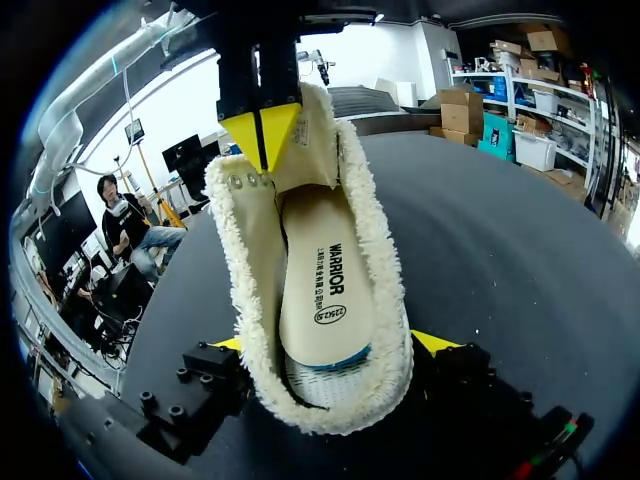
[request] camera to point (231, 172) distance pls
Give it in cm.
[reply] I'd say 10 centimeters.
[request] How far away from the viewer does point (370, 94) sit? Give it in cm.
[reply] 213 centimeters.
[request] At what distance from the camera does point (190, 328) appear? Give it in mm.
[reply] About 139 millimeters from the camera.
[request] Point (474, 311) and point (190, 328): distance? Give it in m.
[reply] About 0.21 meters, straight-line.
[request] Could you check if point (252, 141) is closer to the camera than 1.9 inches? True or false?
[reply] false
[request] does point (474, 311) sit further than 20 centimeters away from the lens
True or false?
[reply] false
